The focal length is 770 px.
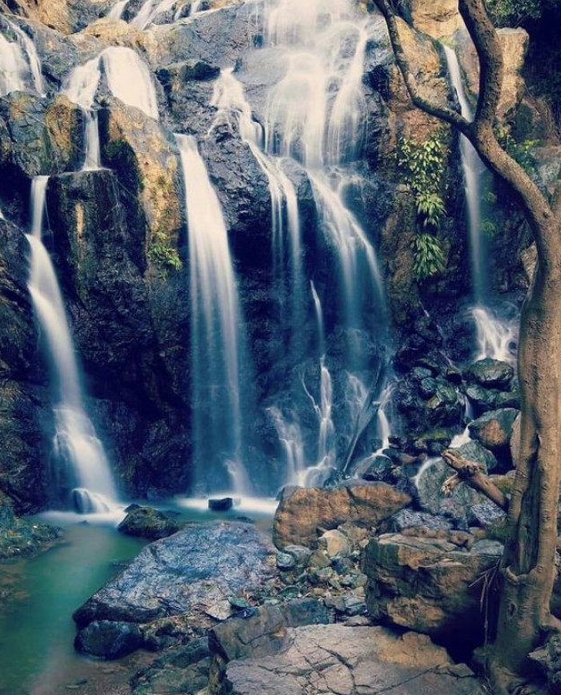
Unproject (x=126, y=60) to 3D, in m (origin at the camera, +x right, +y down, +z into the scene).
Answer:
(-3.73, -6.96, 18.83)

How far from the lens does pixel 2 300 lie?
13.7m

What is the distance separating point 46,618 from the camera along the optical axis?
376 inches

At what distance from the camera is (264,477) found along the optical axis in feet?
50.5

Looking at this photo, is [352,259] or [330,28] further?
[330,28]

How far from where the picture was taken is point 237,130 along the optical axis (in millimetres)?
17811

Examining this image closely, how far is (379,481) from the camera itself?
39.8 ft

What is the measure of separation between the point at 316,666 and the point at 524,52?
16.8 meters

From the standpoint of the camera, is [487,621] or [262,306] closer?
[487,621]

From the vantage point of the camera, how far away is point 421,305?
17.8 metres

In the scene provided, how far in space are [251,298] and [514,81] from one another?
8.72m

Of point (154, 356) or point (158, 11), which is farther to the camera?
point (158, 11)

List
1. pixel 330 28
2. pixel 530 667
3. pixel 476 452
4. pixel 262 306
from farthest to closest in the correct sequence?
pixel 330 28
pixel 262 306
pixel 476 452
pixel 530 667

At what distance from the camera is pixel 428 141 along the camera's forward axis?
17.6 meters

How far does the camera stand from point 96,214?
14355mm

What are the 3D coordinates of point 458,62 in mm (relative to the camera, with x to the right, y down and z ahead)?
(4382, -7009, 19161)

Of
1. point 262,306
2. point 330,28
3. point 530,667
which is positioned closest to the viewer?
point 530,667

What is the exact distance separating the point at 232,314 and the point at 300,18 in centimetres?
1022

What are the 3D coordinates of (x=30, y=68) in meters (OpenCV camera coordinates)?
(-5.74, -6.39, 17.81)

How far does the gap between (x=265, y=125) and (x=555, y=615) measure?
1417 centimetres

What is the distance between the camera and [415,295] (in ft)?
57.9

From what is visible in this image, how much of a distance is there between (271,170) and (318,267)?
90.3 inches

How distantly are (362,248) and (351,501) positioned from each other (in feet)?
24.0
